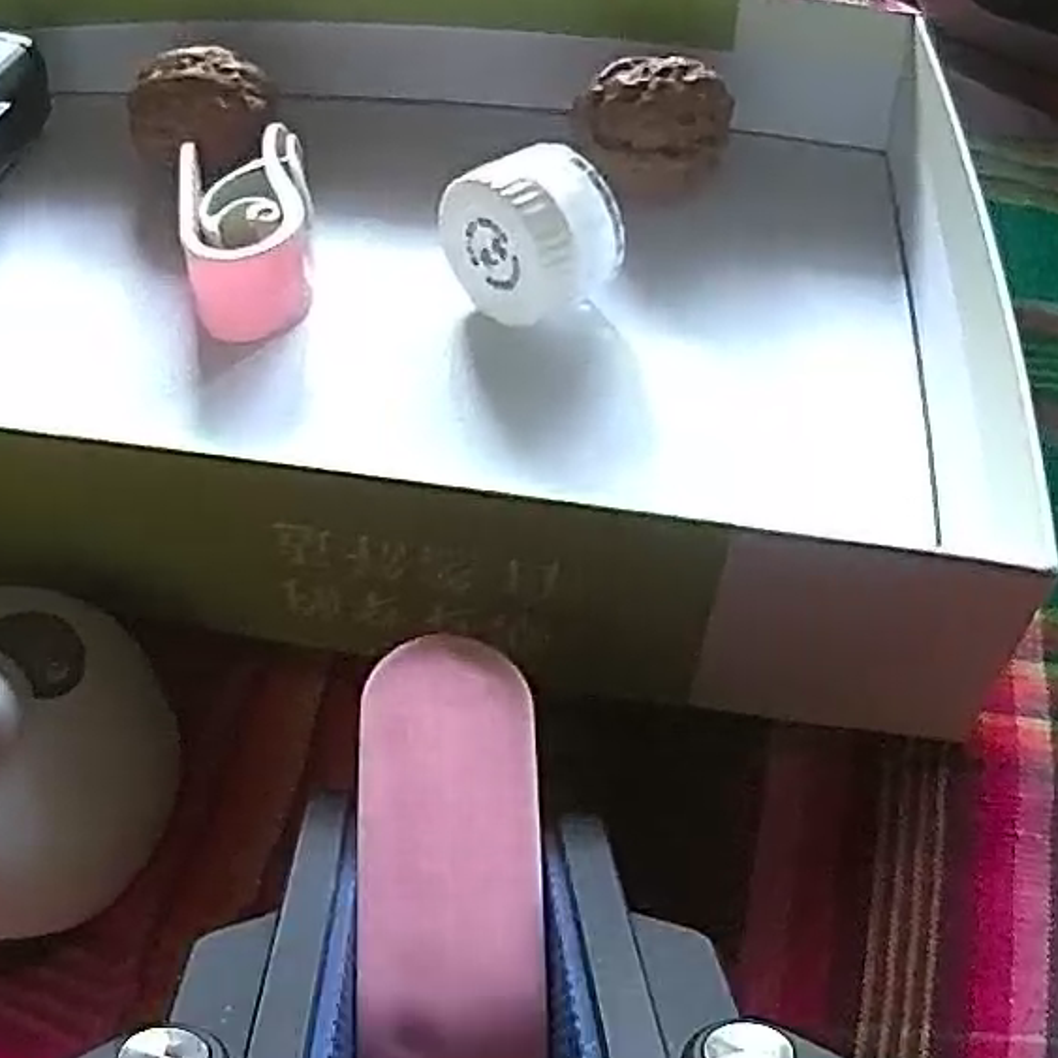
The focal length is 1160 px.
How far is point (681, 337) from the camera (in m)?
0.189
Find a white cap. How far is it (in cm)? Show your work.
Pixel: (523, 233)
Edge pixels: (499, 158), (567, 315)
Apparent size = √((567 − 499)² + (315 − 158)²) = 171 px
True size ≈ 2.7 cm
Depth = focal length × true size / apparent size = 1160 × 2.7 / 171 = 18.3 cm
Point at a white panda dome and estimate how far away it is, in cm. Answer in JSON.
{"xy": [6, 769], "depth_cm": 12.2}
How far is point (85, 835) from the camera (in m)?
0.124
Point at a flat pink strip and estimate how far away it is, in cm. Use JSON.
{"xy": [448, 750], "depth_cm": 11.2}
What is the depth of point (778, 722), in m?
0.143
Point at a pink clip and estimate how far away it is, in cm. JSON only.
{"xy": [245, 243], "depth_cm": 19.8}
